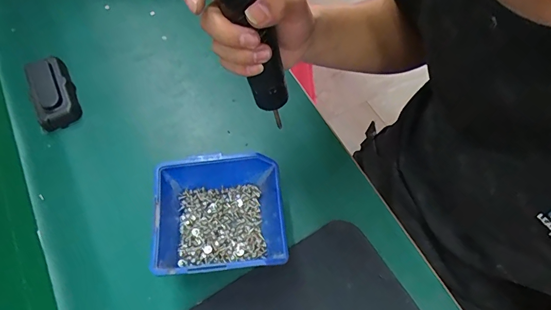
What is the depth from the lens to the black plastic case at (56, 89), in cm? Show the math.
Edges: (42, 58), (63, 128)
Real size parallel to the image plane: about 9.3 cm
Size in the image = sqrt((63 - 42)^2 + (128 - 58)^2) = 73 px
Focal length: about 390 px
Distance from the camera = focal length * real size / size in the image = 390 * 9.3 / 73 = 49.7 cm
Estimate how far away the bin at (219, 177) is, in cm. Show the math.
Edges: (153, 215), (284, 215)
Real size parallel to the image plane: about 13.1 cm
Size in the image = 284 - 153 = 131 px
Distance from the camera = focal length * real size / size in the image = 390 * 13.1 / 131 = 39.0 cm
